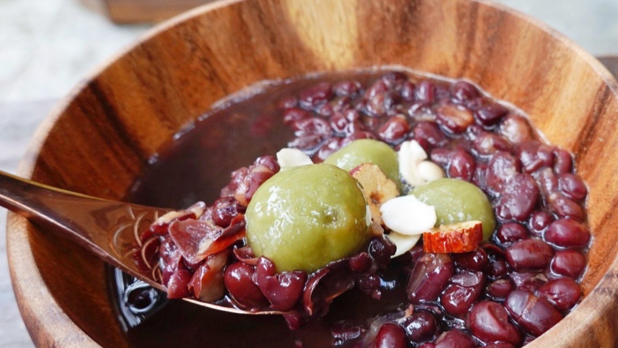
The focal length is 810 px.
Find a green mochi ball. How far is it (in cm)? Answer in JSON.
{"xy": [308, 217], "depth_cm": 17.6}
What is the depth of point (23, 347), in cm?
19.1
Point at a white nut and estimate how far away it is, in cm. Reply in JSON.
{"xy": [408, 215], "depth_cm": 19.2}
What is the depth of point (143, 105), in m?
0.227
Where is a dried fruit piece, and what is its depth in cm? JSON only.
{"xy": [454, 238], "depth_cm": 18.3}
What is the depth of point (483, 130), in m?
0.227
